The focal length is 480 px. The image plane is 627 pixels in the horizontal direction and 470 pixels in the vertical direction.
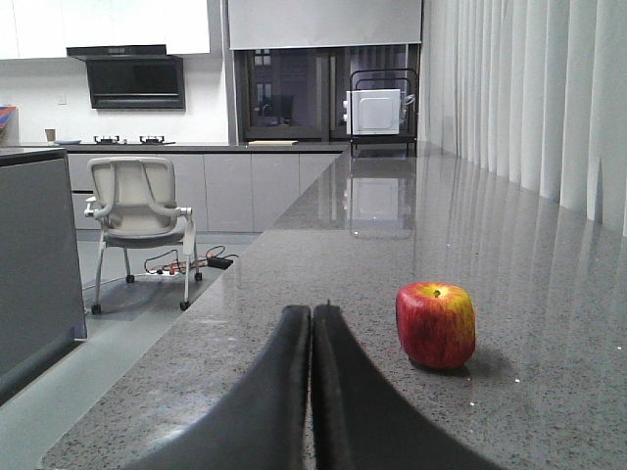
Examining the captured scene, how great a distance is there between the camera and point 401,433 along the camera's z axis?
72 mm

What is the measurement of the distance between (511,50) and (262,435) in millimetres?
1821

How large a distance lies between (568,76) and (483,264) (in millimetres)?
652

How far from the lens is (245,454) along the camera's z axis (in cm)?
6.5

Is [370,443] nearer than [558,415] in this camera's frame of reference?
Yes

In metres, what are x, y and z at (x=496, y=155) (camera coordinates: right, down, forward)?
(0.701, -0.249, 1.863)

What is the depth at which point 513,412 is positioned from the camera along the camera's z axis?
0.35 meters

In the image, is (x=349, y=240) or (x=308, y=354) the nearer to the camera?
(x=308, y=354)

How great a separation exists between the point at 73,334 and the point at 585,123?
2.31 meters

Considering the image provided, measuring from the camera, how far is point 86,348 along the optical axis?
2.35 m

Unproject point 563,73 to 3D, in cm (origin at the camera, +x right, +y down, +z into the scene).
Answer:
(61.7, -36.0, 120.0)

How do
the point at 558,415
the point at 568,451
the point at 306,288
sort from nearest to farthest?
the point at 568,451 < the point at 558,415 < the point at 306,288

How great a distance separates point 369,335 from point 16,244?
1.92 meters

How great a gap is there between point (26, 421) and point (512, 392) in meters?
1.94

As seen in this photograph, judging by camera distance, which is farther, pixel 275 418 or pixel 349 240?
pixel 349 240

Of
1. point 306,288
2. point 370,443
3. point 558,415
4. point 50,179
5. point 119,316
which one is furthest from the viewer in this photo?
point 119,316

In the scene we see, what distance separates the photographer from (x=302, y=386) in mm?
87

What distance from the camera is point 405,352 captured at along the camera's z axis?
44.5 cm

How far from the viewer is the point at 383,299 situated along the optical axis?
0.58m

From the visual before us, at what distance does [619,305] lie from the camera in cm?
54.9

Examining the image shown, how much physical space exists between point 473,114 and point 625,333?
1.89 meters

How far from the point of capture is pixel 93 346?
2.36m

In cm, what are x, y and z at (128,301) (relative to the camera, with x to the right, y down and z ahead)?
(-111.7, 49.3, 295.3)
